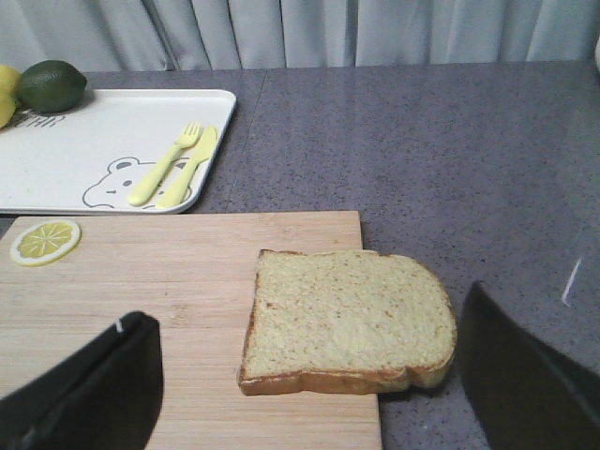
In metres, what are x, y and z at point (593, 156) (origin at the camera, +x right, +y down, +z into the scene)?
(0.325, -0.063, 0.509)

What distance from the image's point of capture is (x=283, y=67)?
2.413 feet

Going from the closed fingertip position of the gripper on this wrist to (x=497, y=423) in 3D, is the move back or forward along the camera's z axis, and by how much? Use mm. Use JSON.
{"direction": "back", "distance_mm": 20}

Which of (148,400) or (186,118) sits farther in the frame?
(186,118)

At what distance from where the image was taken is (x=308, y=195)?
481 mm

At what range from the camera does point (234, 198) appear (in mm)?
482

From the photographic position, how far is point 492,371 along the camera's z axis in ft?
0.317

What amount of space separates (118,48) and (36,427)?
2.530 ft

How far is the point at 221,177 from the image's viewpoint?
513 mm

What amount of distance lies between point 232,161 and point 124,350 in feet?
1.476

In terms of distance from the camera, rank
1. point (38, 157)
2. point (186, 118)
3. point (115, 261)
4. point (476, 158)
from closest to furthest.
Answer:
point (115, 261), point (476, 158), point (38, 157), point (186, 118)

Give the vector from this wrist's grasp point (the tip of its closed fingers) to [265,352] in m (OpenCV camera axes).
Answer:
(-0.023, 0.058, 0.186)

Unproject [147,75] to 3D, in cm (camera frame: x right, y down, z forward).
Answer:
(-23.7, -22.0, 73.8)

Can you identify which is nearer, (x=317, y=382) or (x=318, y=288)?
(x=317, y=382)

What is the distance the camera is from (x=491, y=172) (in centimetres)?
49.5

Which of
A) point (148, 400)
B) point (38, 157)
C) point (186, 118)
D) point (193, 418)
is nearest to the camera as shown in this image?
point (148, 400)

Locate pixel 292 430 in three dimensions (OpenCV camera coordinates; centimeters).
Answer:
(-0.3, 13.1, 28.2)

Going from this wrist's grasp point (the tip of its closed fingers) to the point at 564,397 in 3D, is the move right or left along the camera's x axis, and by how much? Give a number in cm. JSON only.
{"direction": "right", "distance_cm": 3.9}

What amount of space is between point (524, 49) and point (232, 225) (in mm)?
547

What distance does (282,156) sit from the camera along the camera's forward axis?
0.541m

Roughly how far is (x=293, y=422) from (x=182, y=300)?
0.132 meters

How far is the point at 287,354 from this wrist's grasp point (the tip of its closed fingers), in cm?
19.3

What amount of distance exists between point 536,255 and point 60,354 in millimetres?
386

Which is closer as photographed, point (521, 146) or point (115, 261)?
point (115, 261)

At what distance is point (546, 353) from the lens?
8.6 centimetres

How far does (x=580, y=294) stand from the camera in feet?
1.205

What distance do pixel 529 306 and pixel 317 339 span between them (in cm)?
17.5
